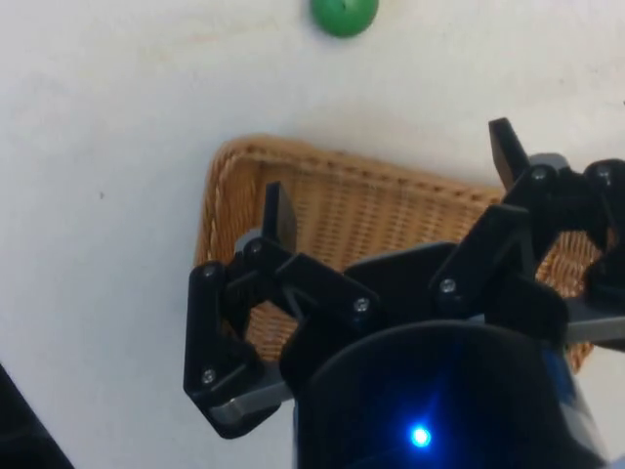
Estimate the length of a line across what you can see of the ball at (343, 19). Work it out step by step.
Physical size ≈ 3.7 cm
Endpoints: (312, 19), (373, 19)
Apparent size = 373 - 312 = 61 px
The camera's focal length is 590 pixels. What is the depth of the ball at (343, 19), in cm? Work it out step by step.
Distance from the camera = focal length · physical size / apparent size = 590 · 3.7 / 61 = 35.8 cm
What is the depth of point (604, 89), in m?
0.407
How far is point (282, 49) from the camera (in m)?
0.404
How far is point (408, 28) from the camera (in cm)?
39.4
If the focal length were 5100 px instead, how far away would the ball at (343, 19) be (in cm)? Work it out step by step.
Distance from the camera = focal length · physical size / apparent size = 5100 · 3.7 / 61 = 309.3 cm
